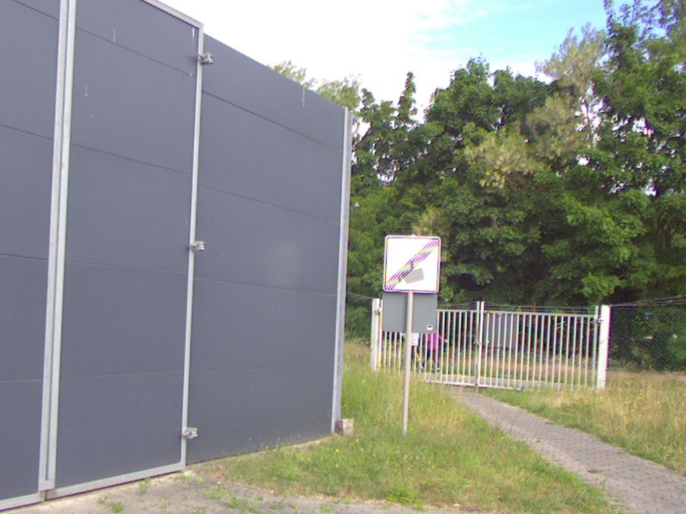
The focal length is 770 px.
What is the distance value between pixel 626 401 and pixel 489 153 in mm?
16695

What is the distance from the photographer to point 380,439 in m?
7.58

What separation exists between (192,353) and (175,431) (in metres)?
0.73

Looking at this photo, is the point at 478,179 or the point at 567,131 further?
the point at 478,179

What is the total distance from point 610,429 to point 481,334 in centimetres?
675

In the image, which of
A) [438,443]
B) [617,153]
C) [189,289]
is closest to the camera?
[189,289]

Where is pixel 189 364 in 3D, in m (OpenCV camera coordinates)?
(-1.35, 0.91, 6.64)

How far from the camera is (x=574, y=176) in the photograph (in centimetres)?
2775

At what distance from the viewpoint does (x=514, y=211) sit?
28.9 metres

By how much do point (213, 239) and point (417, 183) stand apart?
34302 mm

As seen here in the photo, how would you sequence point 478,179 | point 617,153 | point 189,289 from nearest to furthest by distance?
point 189,289
point 617,153
point 478,179

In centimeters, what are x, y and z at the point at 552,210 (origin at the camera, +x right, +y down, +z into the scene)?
(746, -156, 3030)

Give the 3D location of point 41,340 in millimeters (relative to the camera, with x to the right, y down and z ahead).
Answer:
(-2047, 543, 5009)

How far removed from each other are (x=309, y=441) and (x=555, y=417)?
6021 mm

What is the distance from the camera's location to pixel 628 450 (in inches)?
384

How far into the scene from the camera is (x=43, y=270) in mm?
5024

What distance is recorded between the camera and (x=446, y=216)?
30603 mm

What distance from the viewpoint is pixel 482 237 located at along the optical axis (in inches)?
1152

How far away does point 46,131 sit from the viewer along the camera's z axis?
5.05 metres

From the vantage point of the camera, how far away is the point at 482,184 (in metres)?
29.9

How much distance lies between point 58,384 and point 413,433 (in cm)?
490

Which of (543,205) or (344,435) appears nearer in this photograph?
(344,435)

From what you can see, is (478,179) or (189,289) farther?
(478,179)
